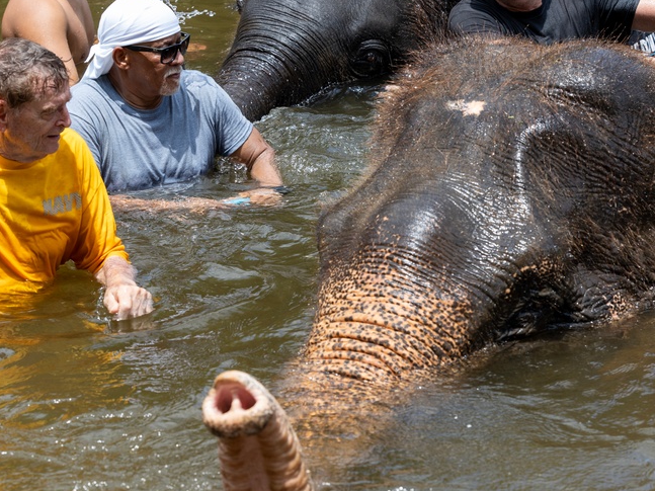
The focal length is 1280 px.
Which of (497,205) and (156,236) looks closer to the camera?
(497,205)

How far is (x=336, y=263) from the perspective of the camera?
3.86m

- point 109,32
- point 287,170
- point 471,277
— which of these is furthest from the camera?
point 287,170

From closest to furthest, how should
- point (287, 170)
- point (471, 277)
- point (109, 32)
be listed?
point (471, 277) → point (109, 32) → point (287, 170)

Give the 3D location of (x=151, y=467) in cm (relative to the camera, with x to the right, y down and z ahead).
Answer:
(-47, 59, 346)

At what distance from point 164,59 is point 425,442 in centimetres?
241

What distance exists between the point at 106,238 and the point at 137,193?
0.85 m

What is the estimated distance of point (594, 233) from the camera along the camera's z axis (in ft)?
13.0

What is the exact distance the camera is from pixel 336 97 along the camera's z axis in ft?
24.7

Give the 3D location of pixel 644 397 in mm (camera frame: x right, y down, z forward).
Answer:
(959, 459, 3890)

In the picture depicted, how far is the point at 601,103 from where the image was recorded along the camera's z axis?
403 centimetres

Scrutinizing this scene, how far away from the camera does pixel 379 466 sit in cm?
326

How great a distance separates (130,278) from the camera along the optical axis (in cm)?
450

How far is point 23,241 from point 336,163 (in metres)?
2.26

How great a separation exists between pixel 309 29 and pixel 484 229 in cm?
373

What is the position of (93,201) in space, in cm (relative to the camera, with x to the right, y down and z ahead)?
(-85, -16, 469)

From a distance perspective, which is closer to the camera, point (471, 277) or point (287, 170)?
point (471, 277)

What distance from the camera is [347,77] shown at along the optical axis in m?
7.49

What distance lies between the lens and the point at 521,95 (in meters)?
4.02

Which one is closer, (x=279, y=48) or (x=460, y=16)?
(x=460, y=16)

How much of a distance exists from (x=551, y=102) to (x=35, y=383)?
1.85m

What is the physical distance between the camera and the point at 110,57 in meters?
5.39

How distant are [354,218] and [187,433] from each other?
83 cm
